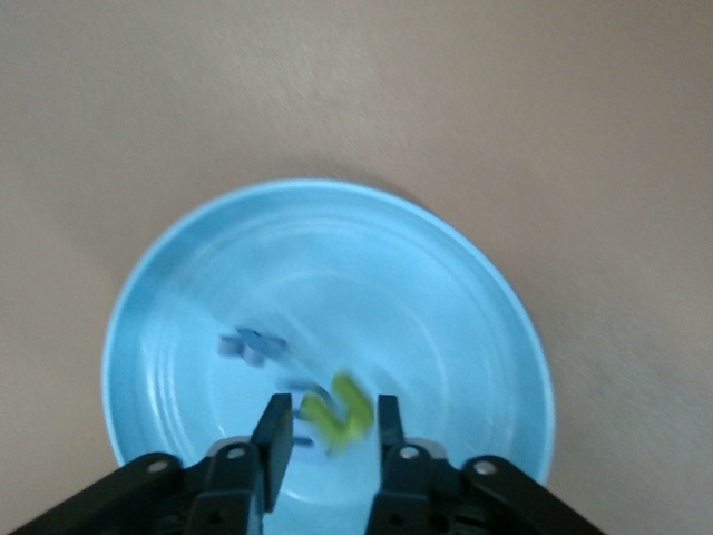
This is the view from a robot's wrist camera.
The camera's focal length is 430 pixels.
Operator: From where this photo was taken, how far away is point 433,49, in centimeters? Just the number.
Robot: 18.3
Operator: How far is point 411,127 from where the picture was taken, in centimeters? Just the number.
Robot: 18.9
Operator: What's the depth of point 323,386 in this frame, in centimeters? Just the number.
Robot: 20.6
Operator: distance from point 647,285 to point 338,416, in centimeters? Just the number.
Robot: 15.0
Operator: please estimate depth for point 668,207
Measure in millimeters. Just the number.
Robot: 178
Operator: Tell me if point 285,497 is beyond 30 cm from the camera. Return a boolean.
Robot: False
